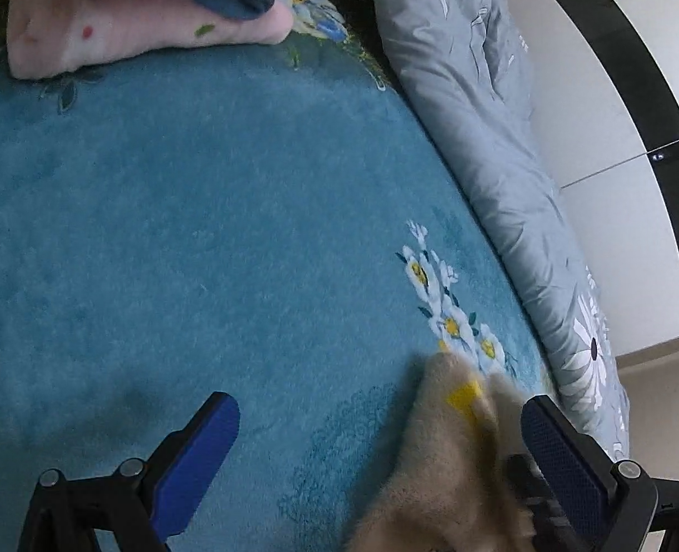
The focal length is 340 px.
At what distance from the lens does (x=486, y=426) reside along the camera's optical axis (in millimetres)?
217

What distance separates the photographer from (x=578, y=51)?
3.465 ft

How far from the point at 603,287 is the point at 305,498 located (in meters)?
1.87

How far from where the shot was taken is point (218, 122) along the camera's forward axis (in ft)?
0.69

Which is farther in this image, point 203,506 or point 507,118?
point 507,118

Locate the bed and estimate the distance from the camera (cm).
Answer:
(160,214), 16.4 cm

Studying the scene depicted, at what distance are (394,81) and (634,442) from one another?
9.973 feet

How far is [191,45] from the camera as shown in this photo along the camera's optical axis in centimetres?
19.4

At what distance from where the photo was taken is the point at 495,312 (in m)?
0.41

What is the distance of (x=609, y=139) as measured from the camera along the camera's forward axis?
114.1 cm

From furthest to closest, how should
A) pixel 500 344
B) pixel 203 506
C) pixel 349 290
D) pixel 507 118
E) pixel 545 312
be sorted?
pixel 507 118 > pixel 545 312 > pixel 500 344 > pixel 349 290 > pixel 203 506

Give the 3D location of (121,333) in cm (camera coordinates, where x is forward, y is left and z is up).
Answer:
(13.1, 10.0, -2.4)

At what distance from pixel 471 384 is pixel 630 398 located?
3.35 meters

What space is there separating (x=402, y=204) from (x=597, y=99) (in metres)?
1.56

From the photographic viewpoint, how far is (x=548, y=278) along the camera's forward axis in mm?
459

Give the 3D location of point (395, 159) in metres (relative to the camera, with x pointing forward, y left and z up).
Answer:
(0.365, -0.061, 0.132)

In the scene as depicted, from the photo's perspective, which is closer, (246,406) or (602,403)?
(246,406)

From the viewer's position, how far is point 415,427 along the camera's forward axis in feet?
0.70
